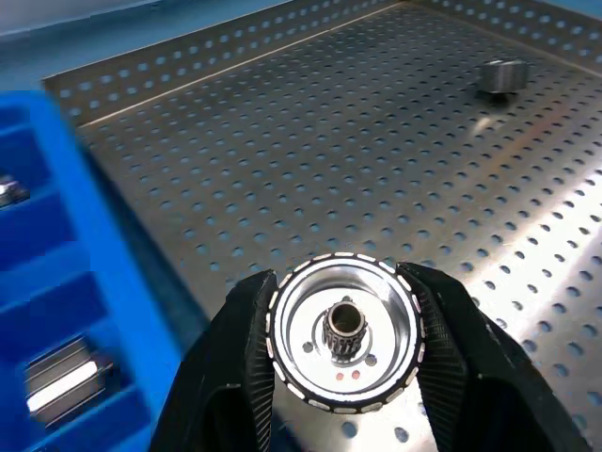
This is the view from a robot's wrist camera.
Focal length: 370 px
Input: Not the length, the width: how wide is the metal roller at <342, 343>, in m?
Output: Something like 0.035 m.
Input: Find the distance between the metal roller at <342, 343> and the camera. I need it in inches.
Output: Estimated at 3.2 in.
